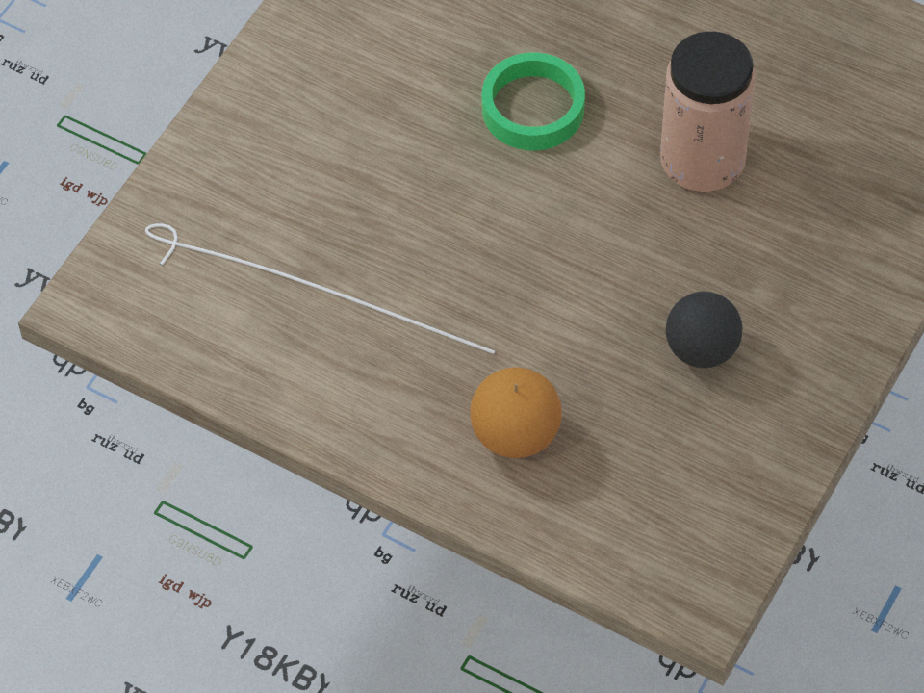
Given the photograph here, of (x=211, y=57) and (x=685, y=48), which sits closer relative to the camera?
(x=685, y=48)

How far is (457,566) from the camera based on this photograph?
3.19m

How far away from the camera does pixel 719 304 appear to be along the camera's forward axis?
247.8cm

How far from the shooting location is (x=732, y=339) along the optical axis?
247.8cm

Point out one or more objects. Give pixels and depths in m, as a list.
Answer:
- ball [704,329]: 2.467 m
- jar [706,111]: 2.509 m

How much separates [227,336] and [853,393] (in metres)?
0.55

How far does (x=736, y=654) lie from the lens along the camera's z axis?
238.0 centimetres

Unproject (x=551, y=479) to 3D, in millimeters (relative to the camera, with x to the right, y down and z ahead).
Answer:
(77, 114, 2463)

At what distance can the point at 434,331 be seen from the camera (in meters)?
2.54

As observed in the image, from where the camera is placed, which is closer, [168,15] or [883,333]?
[883,333]

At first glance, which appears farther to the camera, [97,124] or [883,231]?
[97,124]

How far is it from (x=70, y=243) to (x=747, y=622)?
51.39 inches

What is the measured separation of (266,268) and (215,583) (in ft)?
2.31

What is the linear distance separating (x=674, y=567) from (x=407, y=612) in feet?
2.60

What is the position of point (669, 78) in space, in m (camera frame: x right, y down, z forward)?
(0.182, -0.235, 2.525)

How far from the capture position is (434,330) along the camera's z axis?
254.0 cm

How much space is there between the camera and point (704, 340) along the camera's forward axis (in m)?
2.47

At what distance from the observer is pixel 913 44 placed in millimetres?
2703
